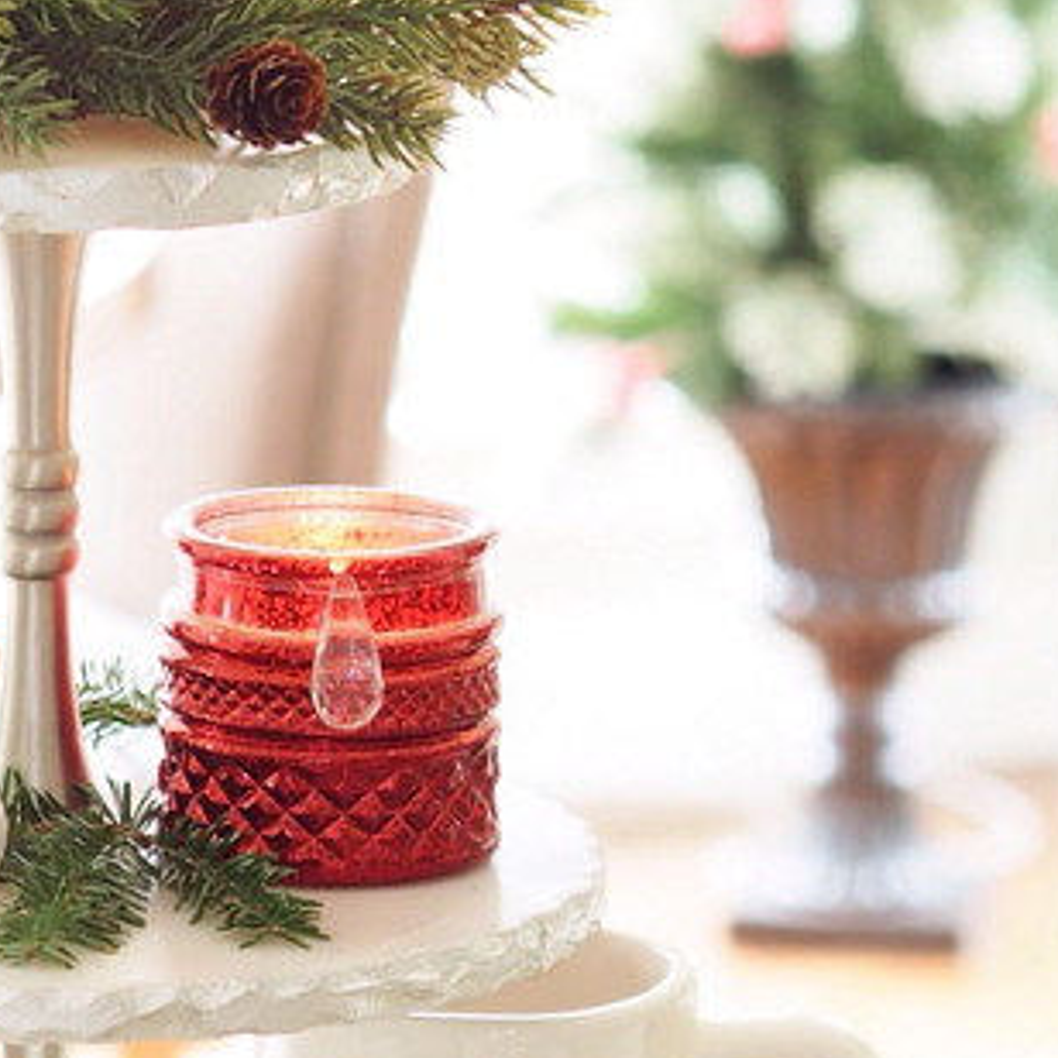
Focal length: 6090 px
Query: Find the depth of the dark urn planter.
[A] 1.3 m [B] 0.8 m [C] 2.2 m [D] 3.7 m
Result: D
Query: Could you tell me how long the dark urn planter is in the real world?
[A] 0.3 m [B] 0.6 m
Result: A
